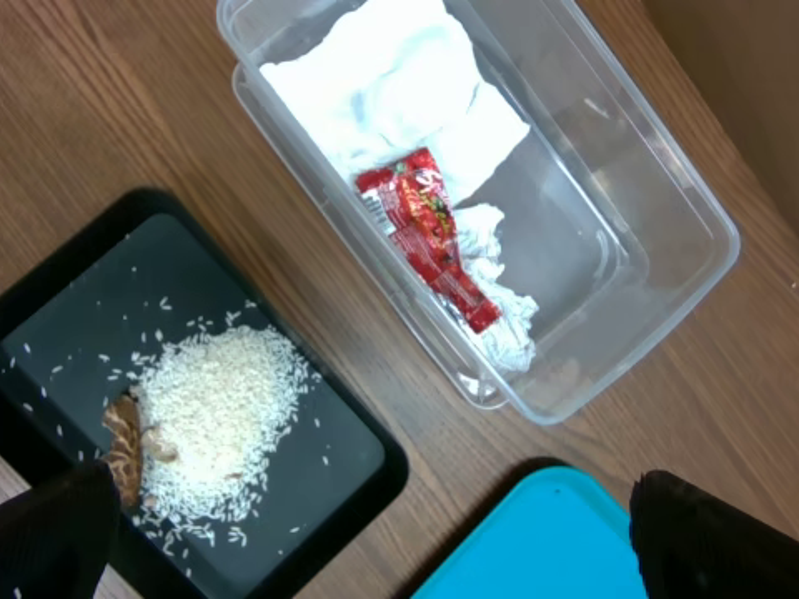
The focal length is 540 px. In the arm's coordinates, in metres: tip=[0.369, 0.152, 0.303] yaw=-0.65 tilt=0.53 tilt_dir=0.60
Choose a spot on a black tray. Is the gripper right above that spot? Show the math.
Black tray: pixel (140, 258)
Spot straight below the gripper: (301, 363)
Offset right in the picture ≈ -0.114 m
Offset up in the picture ≈ 0.074 m
Picture right, in the arm's axes = (cos(yaw), sin(yaw)) = (cos(-0.65), sin(-0.65)) = (0.796, -0.605)
Picture up, in the arm's axes = (-sin(yaw), cos(yaw)) = (0.605, 0.796)
Move = offset right * picture right + offset up * picture up = -0.114 * (0.796, -0.605) + 0.074 * (0.605, 0.796) = (-0.046, 0.128) m
Target = tip + move = (0.369, 0.152) + (-0.046, 0.128) = (0.323, 0.280) m
Distance to move = sqrt((-0.046)^2 + 0.128^2) = 0.136 m
Lined up (within 0.02 m)? 0.136 >= 0.02, so no
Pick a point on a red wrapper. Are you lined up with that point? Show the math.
Red wrapper: pixel (403, 192)
Spot straight below the gripper: (301, 363)
Offset right in the picture ≈ 0.067 m
Offset up in the picture ≈ 0.122 m
Picture right, in the arm's axes = (cos(yaw), sin(yaw)) = (cos(-0.65), sin(-0.65)) = (0.796, -0.605)
Picture up, in the arm's axes = (-sin(yaw), cos(yaw)) = (0.605, 0.796)
Move = offset right * picture right + offset up * picture up = 0.067 * (0.796, -0.605) + 0.122 * (0.605, 0.796) = (0.127, 0.057) m
Target = tip + move = (0.369, 0.152) + (0.127, 0.057) = (0.496, 0.209) m
Distance to move = sqrt(0.127^2 + 0.057^2) = 0.139 m
Lined up (within 0.02 m)? 0.139 >= 0.02, so no
